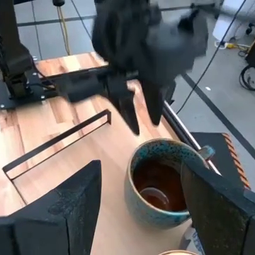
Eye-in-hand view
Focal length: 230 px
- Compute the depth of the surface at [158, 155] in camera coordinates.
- 31.6 cm.
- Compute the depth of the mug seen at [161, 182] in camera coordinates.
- 33.9 cm.
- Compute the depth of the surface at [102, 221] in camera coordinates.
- 33.4 cm.
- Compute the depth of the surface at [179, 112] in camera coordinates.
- 188.8 cm.
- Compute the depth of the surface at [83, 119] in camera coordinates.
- 64.0 cm.
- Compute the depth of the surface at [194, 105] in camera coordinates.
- 197.6 cm.
